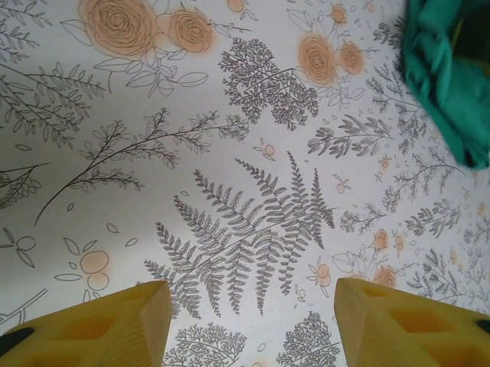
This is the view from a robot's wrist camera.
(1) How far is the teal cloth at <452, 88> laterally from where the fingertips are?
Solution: right 20.3 centimeters
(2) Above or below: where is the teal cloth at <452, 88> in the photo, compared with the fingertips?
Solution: above
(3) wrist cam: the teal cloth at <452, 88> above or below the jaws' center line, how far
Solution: up 2.9 centimeters
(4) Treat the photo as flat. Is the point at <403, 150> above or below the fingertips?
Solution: above
